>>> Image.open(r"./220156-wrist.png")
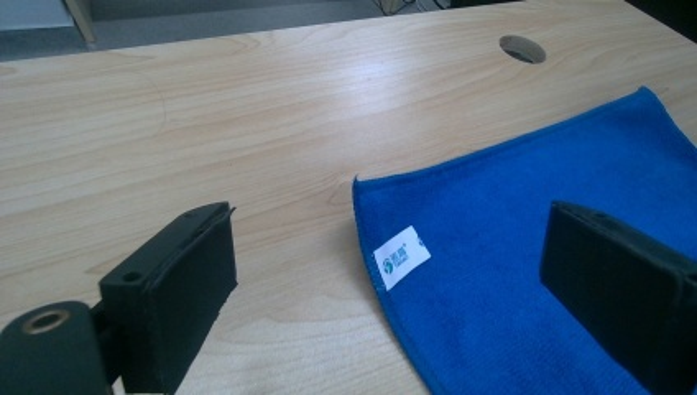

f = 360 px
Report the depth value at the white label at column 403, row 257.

Around 7.6 inches

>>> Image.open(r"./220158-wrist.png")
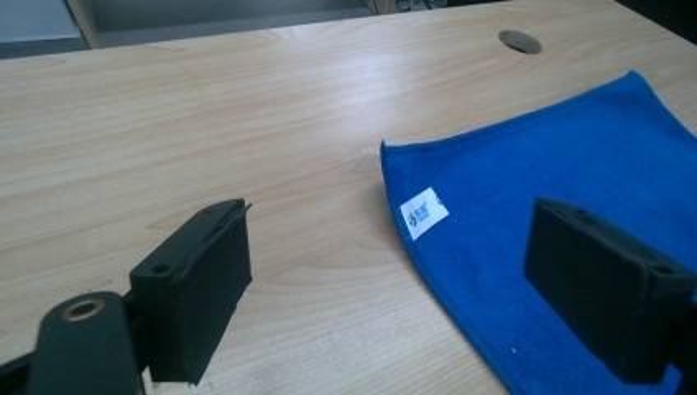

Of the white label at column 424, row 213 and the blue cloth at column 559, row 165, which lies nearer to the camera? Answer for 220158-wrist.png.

The white label

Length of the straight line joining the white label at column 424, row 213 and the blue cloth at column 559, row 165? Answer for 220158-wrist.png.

Around 5.1 inches

